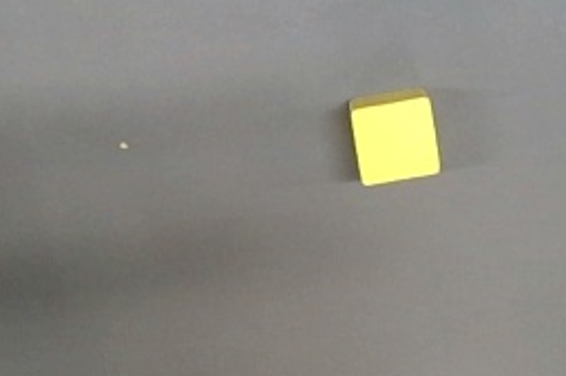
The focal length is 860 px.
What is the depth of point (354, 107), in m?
0.543
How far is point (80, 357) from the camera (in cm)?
61.9
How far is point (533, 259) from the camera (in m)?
0.593
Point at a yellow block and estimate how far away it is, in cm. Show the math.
Pixel: (396, 136)
Endpoints: (387, 92), (402, 180)
Size in pixels = √((402 − 387)² + (180 − 92)²) = 89 px
Actual size ≈ 5.6 cm
Depth = focal length × actual size ÷ size in pixels = 860 × 5.6 ÷ 89 = 54.1 cm
